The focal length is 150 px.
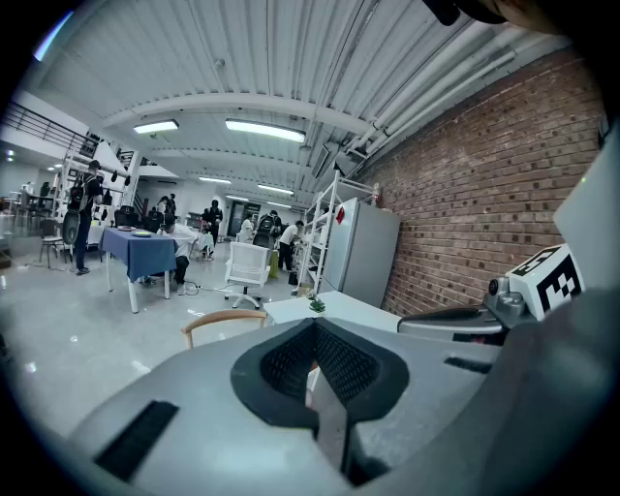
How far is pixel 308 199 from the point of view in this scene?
16.713 ft

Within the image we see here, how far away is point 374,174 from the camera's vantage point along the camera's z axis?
6.935 feet

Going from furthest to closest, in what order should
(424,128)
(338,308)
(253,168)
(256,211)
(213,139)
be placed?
(256,211), (253,168), (213,139), (424,128), (338,308)

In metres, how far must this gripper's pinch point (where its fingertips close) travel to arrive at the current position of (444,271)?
1.26

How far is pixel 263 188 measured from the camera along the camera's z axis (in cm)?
479.3

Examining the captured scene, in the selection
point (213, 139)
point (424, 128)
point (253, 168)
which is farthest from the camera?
point (253, 168)

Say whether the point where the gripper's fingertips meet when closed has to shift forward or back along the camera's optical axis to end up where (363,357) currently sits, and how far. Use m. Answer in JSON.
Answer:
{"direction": "back", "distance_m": 0.047}

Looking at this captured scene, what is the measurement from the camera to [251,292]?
7.650 ft

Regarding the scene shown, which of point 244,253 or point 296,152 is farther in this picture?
point 296,152

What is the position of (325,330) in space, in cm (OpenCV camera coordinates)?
(0.9, 5.7, 9.1)

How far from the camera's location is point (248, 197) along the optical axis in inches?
189.50

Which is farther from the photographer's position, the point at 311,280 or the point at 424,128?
the point at 311,280

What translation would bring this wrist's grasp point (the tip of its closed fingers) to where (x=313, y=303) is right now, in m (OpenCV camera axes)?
(-0.003, 0.200, 0.518)

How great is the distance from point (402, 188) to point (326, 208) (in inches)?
39.01

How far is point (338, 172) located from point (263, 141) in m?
2.10

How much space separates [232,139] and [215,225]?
7.085ft

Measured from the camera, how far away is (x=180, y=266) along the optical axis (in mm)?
1593

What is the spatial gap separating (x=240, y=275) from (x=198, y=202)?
14.818 ft

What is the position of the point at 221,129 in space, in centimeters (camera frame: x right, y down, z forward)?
(-181.4, -235.4, 218.3)

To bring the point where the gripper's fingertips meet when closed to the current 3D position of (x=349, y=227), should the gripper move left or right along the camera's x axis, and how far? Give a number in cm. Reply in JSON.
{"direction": "right", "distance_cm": 32.4}

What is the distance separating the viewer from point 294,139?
1.91m

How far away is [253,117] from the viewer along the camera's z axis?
6.229 ft

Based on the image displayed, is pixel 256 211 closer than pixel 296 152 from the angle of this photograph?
No

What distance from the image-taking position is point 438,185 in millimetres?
1002

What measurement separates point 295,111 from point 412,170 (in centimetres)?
162.9

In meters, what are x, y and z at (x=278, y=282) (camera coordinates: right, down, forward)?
(-0.753, 0.797, 3.182)

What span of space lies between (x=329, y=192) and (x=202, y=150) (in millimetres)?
3600
